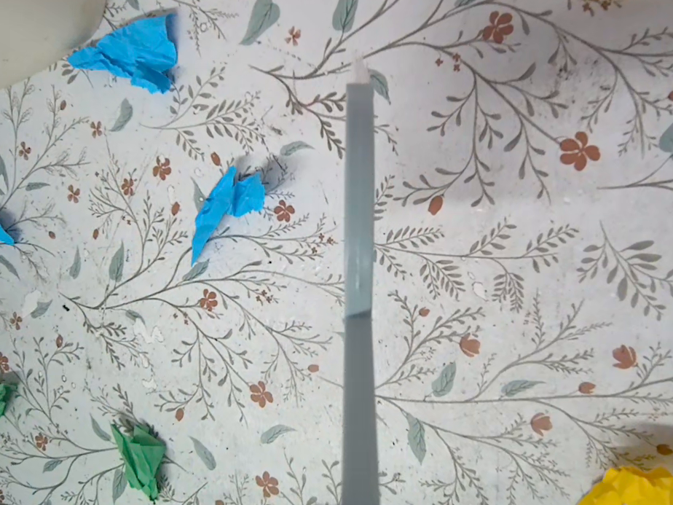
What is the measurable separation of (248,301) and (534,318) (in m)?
0.189

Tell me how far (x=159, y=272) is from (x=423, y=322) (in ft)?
0.675

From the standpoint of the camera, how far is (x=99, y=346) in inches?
16.22

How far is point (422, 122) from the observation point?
0.283m

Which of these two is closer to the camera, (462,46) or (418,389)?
(462,46)

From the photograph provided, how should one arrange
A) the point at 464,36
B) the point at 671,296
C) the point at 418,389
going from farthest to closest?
the point at 418,389 > the point at 464,36 > the point at 671,296

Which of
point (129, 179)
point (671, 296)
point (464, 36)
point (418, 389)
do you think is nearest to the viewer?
point (671, 296)

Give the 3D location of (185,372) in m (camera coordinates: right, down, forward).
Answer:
(-0.113, 0.086, 0.377)

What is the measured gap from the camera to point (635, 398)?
24.8 cm

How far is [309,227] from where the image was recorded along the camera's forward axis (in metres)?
0.320

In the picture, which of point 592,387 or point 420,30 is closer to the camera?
point 592,387

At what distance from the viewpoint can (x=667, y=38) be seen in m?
0.230

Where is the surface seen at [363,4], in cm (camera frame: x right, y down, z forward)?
(1.7, -13.7, 29.2)

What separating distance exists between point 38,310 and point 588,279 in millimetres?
435

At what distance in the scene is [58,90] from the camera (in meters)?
0.403

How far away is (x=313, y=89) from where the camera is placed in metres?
0.310

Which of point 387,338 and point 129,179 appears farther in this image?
point 129,179

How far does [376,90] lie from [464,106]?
0.176 ft

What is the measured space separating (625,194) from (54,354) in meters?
0.450

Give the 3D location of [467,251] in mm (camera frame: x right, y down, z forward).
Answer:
(76, 0, 279)

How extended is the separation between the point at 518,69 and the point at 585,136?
48 mm

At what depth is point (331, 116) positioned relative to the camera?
0.307 meters

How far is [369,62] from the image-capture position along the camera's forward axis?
293 mm
